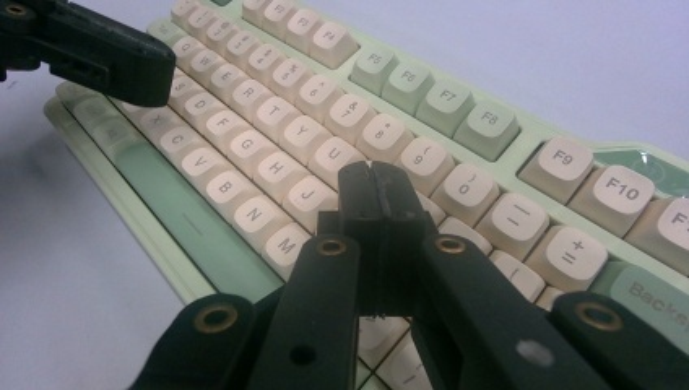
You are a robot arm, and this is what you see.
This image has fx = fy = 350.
<question>What's the depth to the point at <260, 108> (centimeters)? Roughly is fine. Leave out the unit.</question>
<answer>16</answer>
<question>Of the point at <543, 254> and the point at <346, 281>, which sits deeper in the scene?</question>
<answer>point at <543, 254></answer>
<question>The point at <473, 75> from the point at <346, 281>, distance (centimeters)? Roughly is fine. Leave out the unit.</question>
<answer>17</answer>
<question>Judging by depth only, is the point at <473, 75> nearer to the viewer than the point at <363, 65>?</question>
<answer>no</answer>
<question>does the point at <579, 194> exceed 30 centimeters in distance from the camera</question>
<answer>no</answer>
<question>How far off is the point at <34, 260> from whoever took this picture (centimeters)? Roughly is fine. Leave out the unit.</question>
<answer>16</answer>
